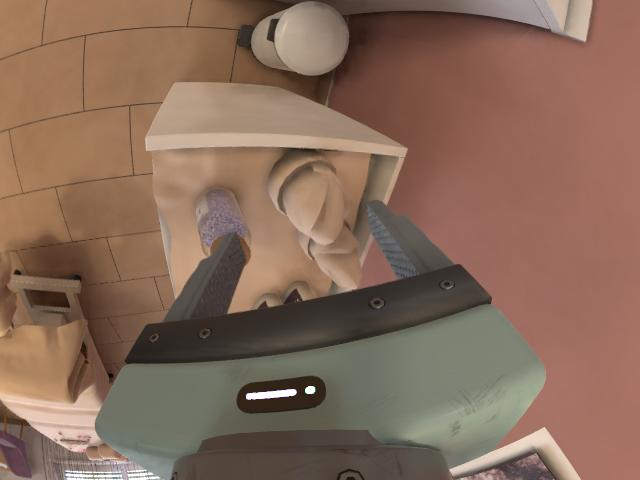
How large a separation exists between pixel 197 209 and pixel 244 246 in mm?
111

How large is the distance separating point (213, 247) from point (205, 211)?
63 mm

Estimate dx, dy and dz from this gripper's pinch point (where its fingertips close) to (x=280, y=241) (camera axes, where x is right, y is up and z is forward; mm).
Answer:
(-64, -9, 312)

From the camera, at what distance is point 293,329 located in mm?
66

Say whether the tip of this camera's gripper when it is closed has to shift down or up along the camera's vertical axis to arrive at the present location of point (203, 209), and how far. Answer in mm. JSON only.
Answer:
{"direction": "up", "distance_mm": 36}

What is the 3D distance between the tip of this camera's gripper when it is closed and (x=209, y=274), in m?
0.077

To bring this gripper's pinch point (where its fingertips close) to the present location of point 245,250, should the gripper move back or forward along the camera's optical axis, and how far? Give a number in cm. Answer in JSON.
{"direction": "forward", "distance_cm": 12.4}

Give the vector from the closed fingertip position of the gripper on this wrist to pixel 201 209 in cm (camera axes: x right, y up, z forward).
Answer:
(-15.2, 3.6, 15.2)

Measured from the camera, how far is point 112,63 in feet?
1.920

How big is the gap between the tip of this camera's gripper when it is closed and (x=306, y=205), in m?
0.141

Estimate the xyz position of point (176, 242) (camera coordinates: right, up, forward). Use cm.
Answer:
(-23.5, -0.4, 38.9)

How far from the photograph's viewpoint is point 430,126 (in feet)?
1.987

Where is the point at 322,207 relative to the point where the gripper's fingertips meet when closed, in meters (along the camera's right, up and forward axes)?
(0.014, 0.032, 0.124)

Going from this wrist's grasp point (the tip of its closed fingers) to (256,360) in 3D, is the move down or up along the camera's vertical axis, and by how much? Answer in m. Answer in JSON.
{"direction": "down", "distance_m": 0.034}

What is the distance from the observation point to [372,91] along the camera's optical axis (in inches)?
30.33

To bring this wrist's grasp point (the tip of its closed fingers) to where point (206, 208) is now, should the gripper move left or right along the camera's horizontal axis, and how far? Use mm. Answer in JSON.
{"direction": "left", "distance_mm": 141}

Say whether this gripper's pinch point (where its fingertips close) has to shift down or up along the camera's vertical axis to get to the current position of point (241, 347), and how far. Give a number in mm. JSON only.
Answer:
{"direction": "down", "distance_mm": 34}

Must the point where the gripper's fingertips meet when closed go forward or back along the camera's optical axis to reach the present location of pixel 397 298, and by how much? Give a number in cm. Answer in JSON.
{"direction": "back", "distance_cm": 11.7}

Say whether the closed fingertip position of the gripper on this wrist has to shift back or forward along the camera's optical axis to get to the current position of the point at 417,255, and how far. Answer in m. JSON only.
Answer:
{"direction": "back", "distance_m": 0.082}
